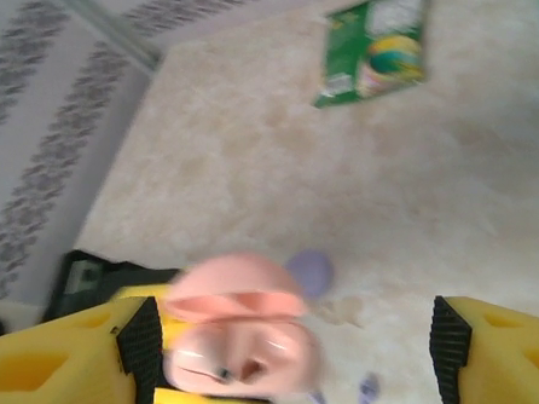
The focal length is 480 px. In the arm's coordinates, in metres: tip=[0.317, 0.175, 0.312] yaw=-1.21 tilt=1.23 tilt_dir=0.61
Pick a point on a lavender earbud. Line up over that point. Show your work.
Lavender earbud: at (366, 392)
Spot straight below the gripper: below the image
Error right in the image ≈ -0.133 m
Error up in the image ≈ 0.053 m
Image right, in the arm's axes = (cos(yaw), sin(yaw)) = (cos(-1.21), sin(-1.21)) = (0.353, -0.936)
Image up, in the arm's axes = (-sin(yaw), cos(yaw)) = (0.936, 0.353)
Move = error right × image right + error up × image up = -0.133 × (0.353, -0.936) + 0.053 × (0.936, 0.353) = (0.003, 0.143) m
Goal = tip + move = (0.317, 0.175) + (0.003, 0.143) = (0.320, 0.318) m
Distance to move = √(0.003² + 0.143²) = 0.143 m
Lined up before moving (within 0.02 m)? 0.143 ≥ 0.02, so no
